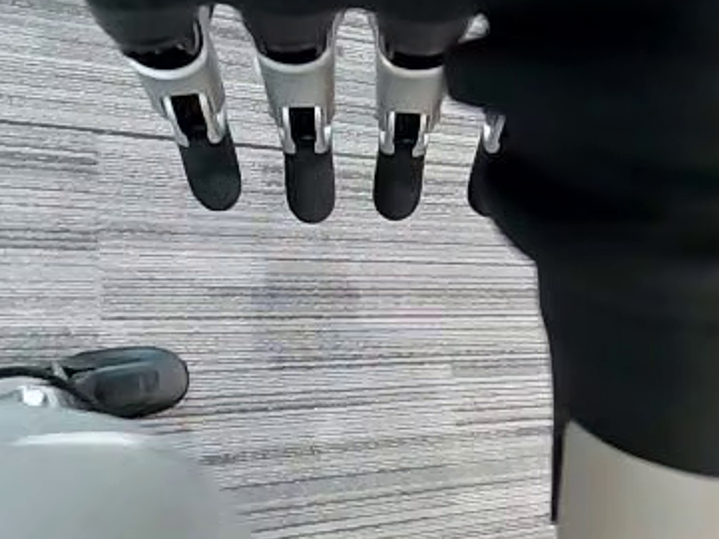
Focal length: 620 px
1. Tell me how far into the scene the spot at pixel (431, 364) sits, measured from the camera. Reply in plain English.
The spot at pixel (431, 364) sits 67.7 cm from the camera.
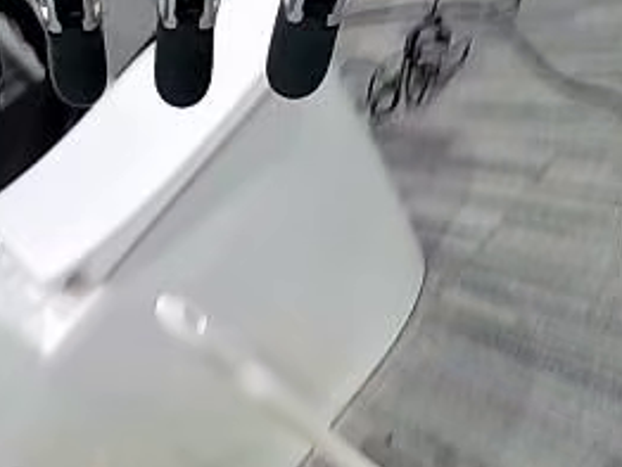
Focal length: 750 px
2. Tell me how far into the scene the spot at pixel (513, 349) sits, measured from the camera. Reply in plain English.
The spot at pixel (513, 349) sits 88.1 cm from the camera.
